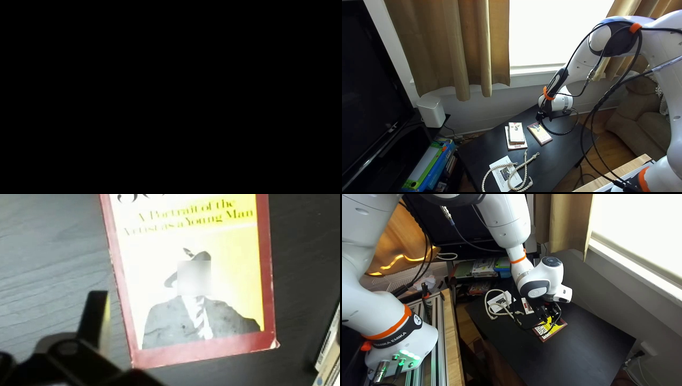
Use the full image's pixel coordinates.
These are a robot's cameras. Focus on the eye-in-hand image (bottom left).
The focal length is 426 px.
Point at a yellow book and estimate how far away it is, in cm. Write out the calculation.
Location: (186, 208)
Edge pixels: (108, 241), (269, 215)
Apparent size = √((269 - 108)² + (241 - 215)²) = 163 px
Physical size ≈ 10.2 cm
Distance from the camera = focal length · physical size / apparent size = 426 · 10.2 / 163 = 26.7 cm
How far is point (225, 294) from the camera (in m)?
0.282
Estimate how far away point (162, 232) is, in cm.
26.7
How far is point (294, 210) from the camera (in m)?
0.288
